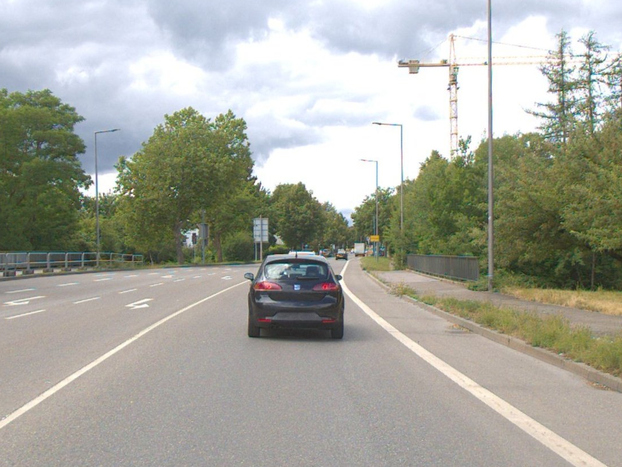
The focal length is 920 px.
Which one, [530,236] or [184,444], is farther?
[530,236]

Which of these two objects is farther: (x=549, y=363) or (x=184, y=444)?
(x=549, y=363)

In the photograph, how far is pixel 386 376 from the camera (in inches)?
442

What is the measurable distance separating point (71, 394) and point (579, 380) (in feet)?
19.4

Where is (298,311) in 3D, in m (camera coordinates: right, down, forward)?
(-0.21, 1.24, 15.54)

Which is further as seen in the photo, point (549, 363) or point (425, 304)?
point (425, 304)

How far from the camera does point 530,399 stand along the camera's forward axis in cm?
962

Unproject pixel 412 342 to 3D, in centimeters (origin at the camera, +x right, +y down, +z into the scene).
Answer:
(168, 173, 1542)

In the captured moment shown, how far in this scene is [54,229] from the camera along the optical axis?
61.7 meters

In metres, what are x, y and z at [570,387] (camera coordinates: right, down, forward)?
(2.93, 1.65, 10.49)

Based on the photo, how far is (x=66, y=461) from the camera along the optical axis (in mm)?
6392

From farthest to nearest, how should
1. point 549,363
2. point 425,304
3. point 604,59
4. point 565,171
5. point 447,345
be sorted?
point 604,59
point 565,171
point 425,304
point 447,345
point 549,363

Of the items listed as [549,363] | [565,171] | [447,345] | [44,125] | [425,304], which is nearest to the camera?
[549,363]

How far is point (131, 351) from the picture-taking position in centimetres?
1330

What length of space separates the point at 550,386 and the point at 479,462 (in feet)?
12.9

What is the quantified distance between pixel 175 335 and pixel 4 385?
5916 millimetres

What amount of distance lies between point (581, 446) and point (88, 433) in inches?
155

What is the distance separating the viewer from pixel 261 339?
15.5 meters

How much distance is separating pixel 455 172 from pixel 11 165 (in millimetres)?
29056

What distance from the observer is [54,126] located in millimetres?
60510

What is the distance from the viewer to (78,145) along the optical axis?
62043 millimetres

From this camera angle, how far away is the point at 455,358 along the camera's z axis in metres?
13.2

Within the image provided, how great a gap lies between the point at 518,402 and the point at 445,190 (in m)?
50.4
